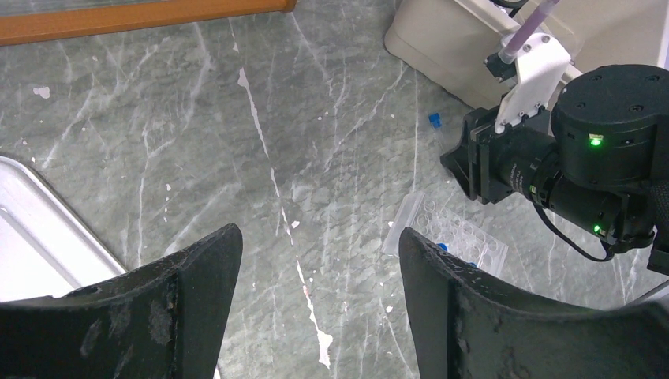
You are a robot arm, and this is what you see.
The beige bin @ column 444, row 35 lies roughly 292 millimeters from the fingertips.
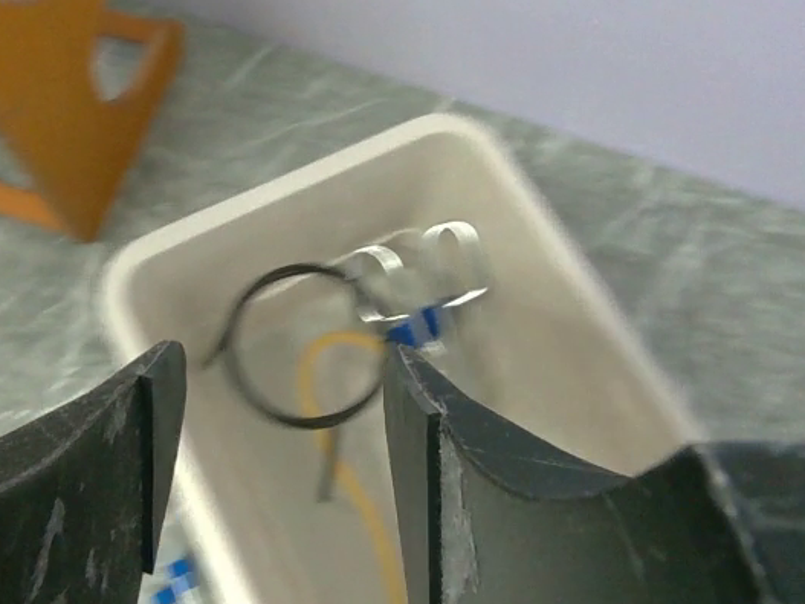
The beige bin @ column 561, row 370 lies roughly 252 millimeters from the fingertips.
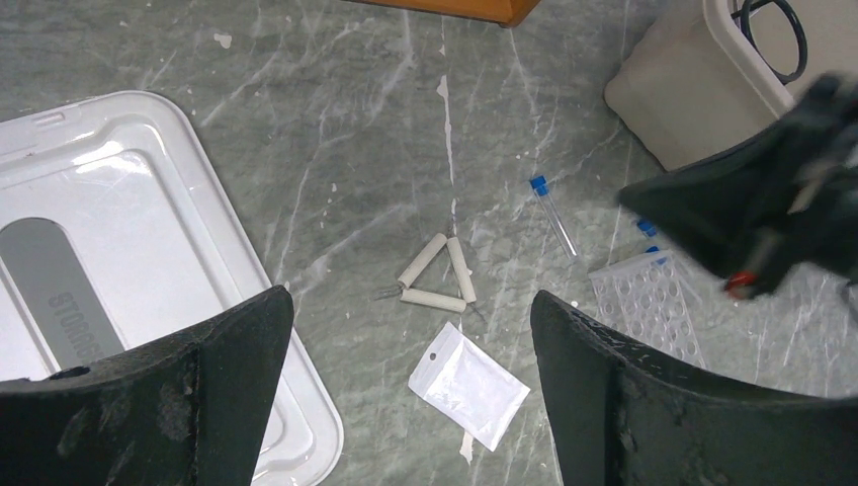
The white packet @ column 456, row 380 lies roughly 218 millimeters from the fingertips.
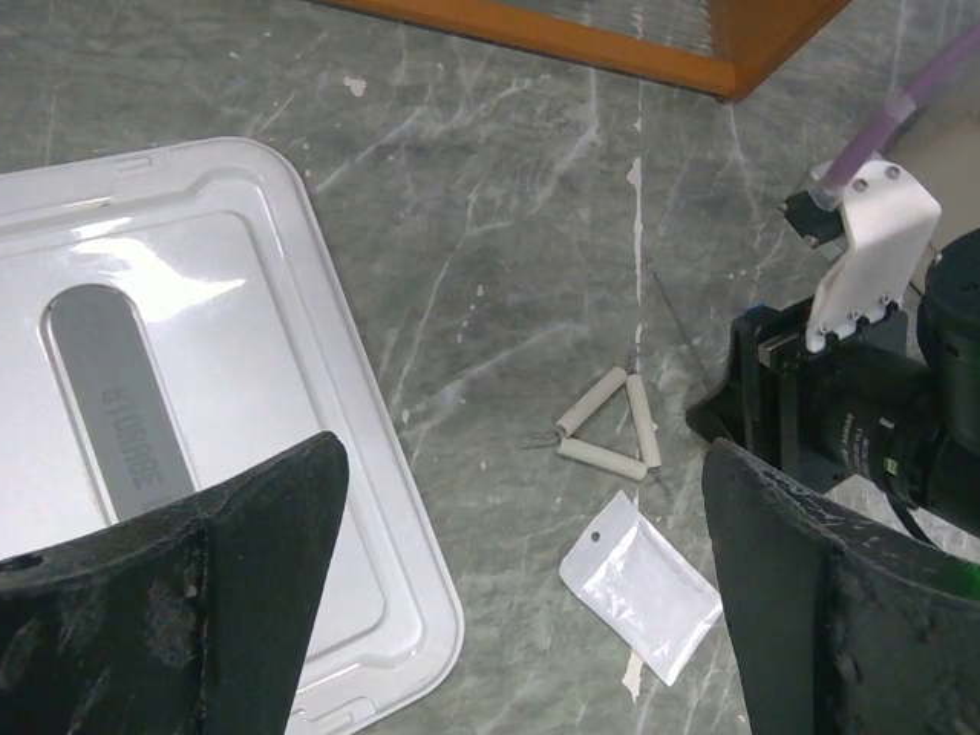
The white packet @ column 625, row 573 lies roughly 243 millimeters from the fingertips.
